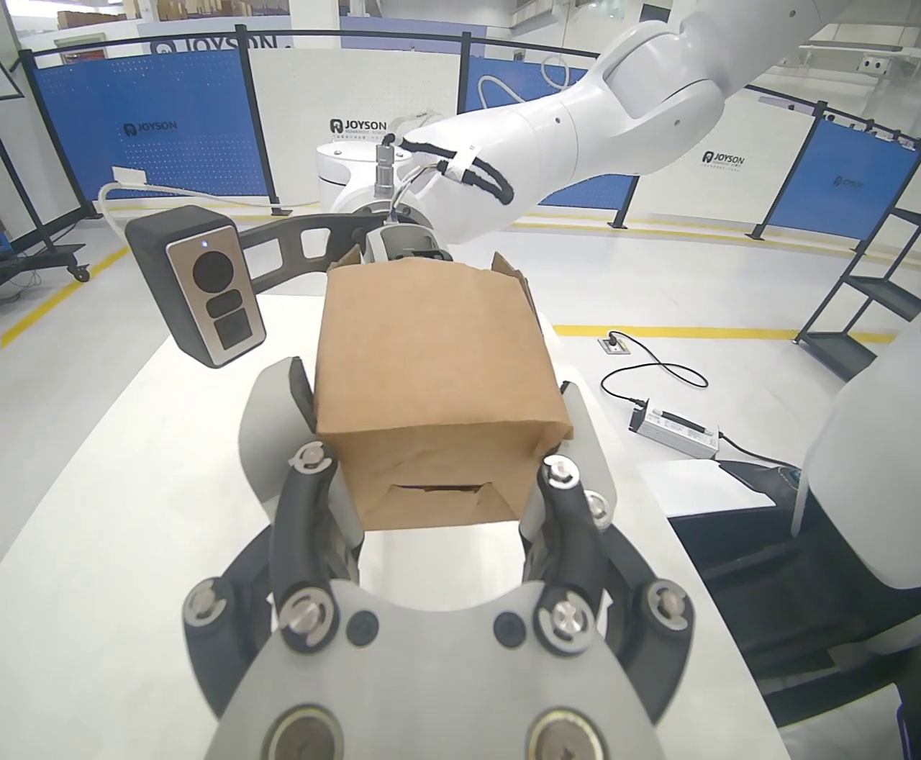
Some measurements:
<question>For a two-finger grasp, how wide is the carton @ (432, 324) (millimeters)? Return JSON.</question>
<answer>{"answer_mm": 75}</answer>
